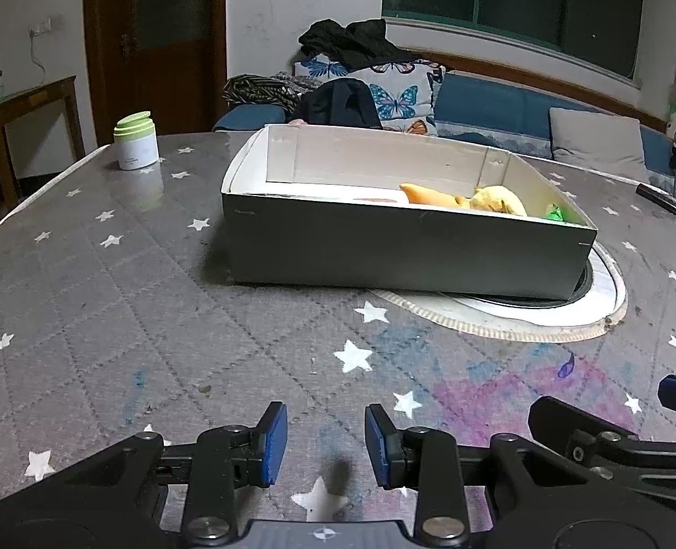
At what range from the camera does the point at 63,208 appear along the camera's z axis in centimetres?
40.6

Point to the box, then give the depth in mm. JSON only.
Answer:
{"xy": [405, 254], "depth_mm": 268}

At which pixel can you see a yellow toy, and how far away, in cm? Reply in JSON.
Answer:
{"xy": [502, 200], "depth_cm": 31.7}

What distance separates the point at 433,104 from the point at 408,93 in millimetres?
149

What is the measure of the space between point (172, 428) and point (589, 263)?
39.7 centimetres

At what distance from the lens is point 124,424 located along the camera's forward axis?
178mm

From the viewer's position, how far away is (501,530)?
5.3 centimetres

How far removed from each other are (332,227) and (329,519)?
170 millimetres

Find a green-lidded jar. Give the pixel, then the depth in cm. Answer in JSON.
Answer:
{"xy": [137, 144], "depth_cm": 48.7}

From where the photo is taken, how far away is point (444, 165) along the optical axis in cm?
41.9

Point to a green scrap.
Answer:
(554,214)

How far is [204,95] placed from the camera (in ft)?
6.70

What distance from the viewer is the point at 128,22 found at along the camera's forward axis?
1.81 m

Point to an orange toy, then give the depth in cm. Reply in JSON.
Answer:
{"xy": [432, 195], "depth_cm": 32.3}

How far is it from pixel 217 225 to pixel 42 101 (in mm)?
2069

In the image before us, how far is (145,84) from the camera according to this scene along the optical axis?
1992 mm

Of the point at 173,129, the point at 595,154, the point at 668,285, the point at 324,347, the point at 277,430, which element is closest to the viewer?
the point at 277,430

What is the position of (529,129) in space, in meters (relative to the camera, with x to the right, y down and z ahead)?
(0.971, -0.759, 1.800)

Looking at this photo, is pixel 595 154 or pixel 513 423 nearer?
pixel 513 423

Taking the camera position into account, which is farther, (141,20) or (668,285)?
(141,20)

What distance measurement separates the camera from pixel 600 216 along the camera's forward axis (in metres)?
0.46

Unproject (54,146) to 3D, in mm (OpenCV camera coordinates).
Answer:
(-1754, -858, 1973)
